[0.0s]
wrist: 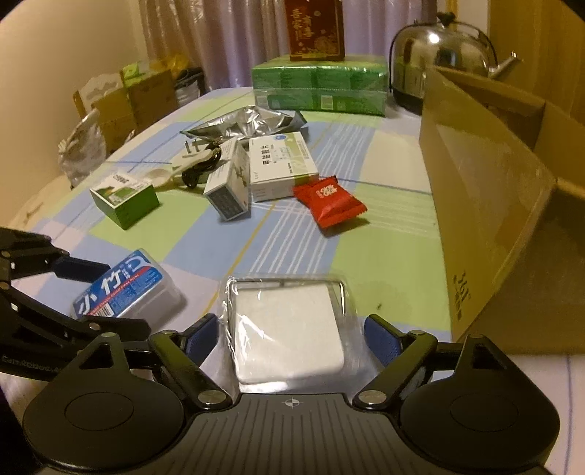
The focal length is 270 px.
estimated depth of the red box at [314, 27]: 390 mm
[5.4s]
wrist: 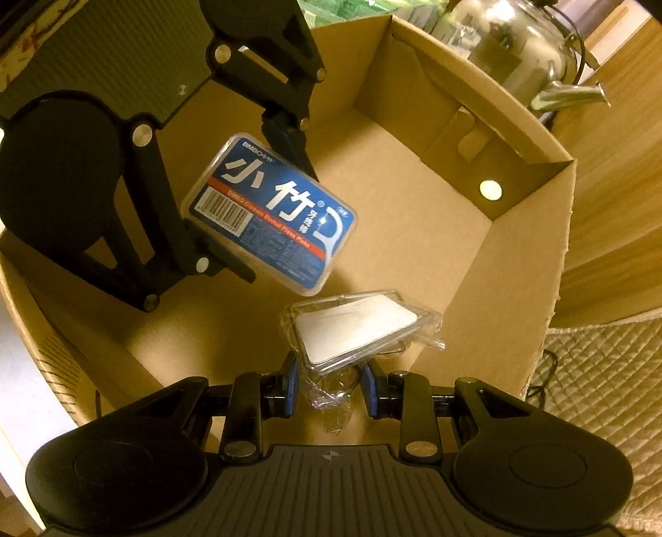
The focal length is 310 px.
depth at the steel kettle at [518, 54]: 256 mm
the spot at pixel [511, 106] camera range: 196 mm
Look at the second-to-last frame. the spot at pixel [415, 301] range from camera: 190 mm
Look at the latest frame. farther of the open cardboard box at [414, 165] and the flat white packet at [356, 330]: the open cardboard box
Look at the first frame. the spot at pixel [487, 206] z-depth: 126 mm
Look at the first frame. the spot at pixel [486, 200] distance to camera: 127 mm
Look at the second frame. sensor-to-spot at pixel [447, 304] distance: 271 mm
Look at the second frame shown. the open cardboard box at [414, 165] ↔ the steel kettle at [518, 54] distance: 230 mm
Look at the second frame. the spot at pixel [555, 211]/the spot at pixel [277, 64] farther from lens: the spot at pixel [555, 211]
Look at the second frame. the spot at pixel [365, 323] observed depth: 131 mm
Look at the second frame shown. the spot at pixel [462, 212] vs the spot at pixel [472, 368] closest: the spot at pixel [472, 368]
